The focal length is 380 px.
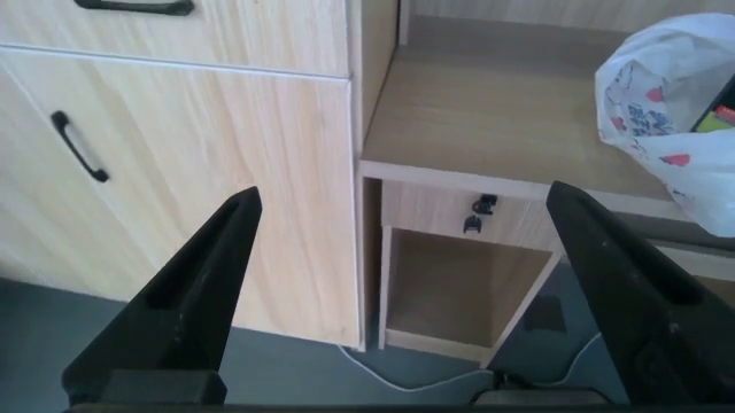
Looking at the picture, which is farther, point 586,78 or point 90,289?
point 90,289

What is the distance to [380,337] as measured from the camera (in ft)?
3.263

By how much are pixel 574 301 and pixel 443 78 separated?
0.873m

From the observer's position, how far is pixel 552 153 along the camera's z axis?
0.505 meters

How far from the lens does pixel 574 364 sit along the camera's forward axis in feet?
3.395

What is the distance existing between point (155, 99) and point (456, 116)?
0.412m

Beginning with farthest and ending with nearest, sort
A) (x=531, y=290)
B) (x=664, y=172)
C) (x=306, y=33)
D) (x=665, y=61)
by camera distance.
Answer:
(x=531, y=290)
(x=665, y=61)
(x=664, y=172)
(x=306, y=33)

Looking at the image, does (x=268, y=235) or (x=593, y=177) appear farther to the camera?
(x=268, y=235)

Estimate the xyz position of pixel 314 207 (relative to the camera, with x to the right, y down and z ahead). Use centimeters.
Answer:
(-8.3, -1.6, 58.4)

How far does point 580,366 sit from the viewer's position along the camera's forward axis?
40.53 inches

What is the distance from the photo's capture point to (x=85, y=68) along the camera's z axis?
1.497 ft

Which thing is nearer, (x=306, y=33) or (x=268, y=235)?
(x=306, y=33)

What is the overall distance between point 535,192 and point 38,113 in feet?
2.300

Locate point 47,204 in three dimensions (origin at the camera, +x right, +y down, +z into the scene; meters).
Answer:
(-0.626, -0.027, 0.723)

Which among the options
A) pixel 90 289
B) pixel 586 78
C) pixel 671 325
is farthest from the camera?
pixel 90 289

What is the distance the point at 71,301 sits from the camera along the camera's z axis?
1157 mm

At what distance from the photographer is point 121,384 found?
66 millimetres

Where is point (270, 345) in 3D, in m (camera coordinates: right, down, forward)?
(-0.279, 0.370, 1.078)

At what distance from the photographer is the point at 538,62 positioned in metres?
0.654

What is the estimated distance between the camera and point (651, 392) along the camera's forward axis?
3.22 inches

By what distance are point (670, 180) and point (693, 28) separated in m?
0.273

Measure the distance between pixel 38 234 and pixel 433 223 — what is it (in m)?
0.879

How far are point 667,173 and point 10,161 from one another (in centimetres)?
98.6
